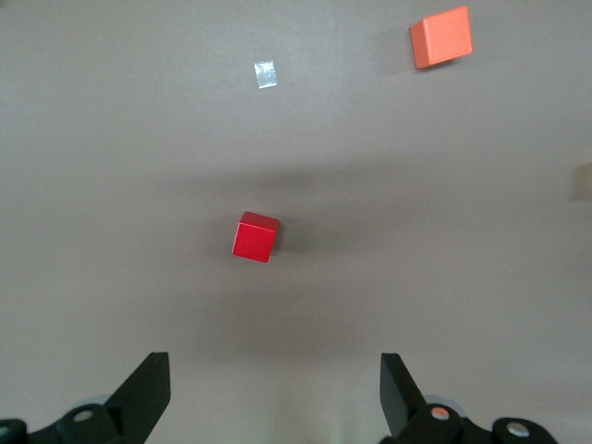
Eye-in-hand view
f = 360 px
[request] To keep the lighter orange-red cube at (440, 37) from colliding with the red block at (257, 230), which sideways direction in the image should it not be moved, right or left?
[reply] Left
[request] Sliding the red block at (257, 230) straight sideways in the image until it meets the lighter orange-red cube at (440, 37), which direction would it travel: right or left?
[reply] Right
